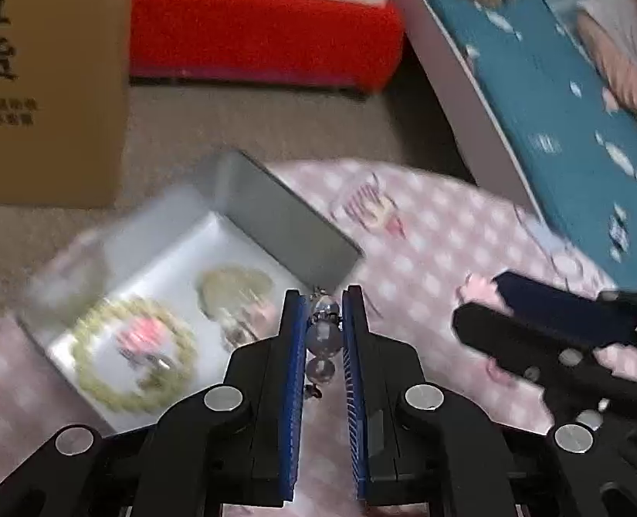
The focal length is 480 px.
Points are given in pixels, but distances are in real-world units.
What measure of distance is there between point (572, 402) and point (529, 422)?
0.645ft

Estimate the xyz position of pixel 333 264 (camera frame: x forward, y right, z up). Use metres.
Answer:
(0.257, 0.008, -0.003)

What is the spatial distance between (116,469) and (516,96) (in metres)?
1.12

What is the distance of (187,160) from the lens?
1.17 m

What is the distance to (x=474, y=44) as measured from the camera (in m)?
1.06

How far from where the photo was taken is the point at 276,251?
29.0 cm

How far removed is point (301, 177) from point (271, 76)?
3.401 ft

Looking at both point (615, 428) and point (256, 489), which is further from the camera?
point (615, 428)

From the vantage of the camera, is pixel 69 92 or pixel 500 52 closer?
pixel 69 92

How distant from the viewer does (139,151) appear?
1.14m

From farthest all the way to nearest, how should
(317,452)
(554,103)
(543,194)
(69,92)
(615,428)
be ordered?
(554,103), (543,194), (69,92), (317,452), (615,428)

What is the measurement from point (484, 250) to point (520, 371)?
221mm

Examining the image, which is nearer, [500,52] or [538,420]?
[538,420]

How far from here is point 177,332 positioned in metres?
0.25

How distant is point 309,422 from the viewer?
0.837 feet

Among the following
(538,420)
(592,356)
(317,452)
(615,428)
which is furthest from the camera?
(538,420)

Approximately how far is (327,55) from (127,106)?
56.2 cm

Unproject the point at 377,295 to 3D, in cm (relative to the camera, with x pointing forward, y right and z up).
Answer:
(30.5, 3.8, -2.4)

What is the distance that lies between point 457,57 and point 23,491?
3.912ft

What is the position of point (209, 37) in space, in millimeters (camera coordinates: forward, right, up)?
(1087, -277, 549)

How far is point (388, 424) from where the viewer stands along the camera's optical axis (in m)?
0.08

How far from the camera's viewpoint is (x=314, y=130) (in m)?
1.33

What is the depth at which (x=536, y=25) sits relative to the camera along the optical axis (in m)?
1.25
